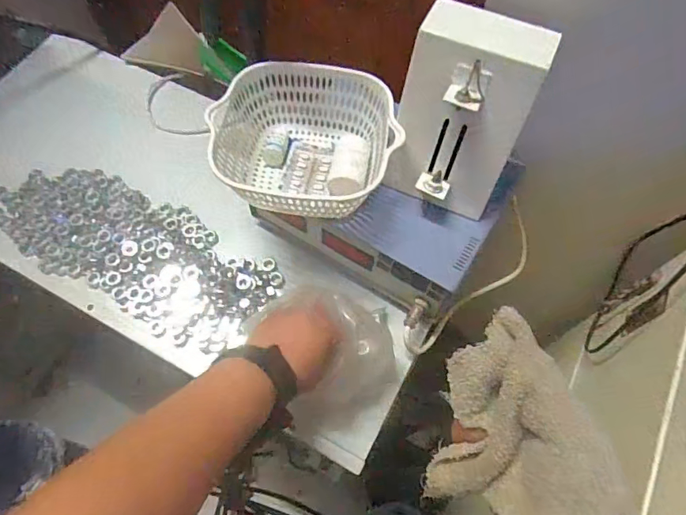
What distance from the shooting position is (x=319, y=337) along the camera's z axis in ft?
1.335

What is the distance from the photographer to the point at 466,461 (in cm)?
30.4

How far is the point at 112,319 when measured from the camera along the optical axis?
0.537 metres

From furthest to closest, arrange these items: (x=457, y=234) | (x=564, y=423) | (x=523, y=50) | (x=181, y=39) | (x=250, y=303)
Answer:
(x=181, y=39)
(x=250, y=303)
(x=457, y=234)
(x=523, y=50)
(x=564, y=423)

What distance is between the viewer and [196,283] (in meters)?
0.521

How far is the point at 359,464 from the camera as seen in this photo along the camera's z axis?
1.537ft

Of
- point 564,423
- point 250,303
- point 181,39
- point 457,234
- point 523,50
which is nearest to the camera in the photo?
point 564,423

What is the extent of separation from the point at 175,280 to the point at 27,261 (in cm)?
19.2

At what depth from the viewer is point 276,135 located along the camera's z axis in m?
0.518

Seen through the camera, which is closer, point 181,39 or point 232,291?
point 232,291

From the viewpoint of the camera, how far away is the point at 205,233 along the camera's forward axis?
576 mm

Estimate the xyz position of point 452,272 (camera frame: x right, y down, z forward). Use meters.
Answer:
(0.106, 0.014, 0.461)

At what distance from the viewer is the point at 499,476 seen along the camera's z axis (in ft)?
0.957

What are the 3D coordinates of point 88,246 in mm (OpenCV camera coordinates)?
(-297, -13, 558)

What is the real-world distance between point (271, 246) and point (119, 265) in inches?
6.81

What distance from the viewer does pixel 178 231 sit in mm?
569

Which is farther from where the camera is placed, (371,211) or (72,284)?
(72,284)

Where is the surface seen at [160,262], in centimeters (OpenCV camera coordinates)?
(-20.5, 0.6, 53.6)

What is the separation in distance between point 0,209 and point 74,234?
0.374 feet

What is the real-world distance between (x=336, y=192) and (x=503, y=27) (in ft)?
0.675

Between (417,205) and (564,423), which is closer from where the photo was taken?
(564,423)

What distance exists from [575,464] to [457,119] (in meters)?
0.297

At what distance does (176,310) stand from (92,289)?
0.109m
